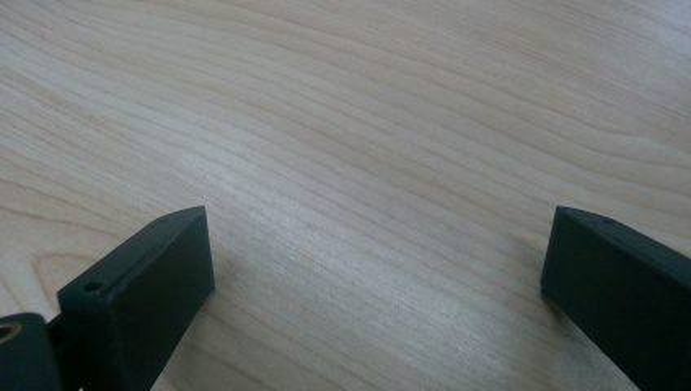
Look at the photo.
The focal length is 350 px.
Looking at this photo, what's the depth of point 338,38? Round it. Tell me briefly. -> The camera is 14 cm from point 338,38.
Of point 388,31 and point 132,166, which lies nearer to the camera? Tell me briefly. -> Closer: point 132,166
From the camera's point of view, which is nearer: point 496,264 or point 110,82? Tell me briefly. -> Pretty sure it's point 496,264.
